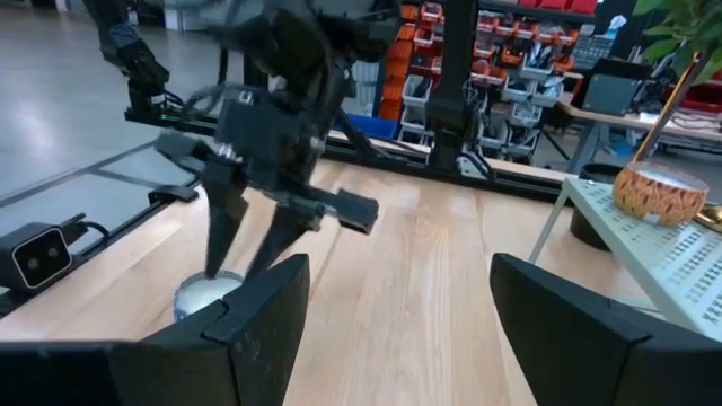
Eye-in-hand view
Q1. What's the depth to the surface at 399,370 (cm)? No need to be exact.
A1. About 31 cm from the camera.

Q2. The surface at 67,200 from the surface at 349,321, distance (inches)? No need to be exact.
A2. About 89 in apart.

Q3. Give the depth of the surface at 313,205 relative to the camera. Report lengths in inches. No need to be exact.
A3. Its depth is about 11 in.

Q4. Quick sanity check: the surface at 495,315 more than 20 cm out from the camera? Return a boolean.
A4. True

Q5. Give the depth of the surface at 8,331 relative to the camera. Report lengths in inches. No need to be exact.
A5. It's roughly 11 in from the lens.

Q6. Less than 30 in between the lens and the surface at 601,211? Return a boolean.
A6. True

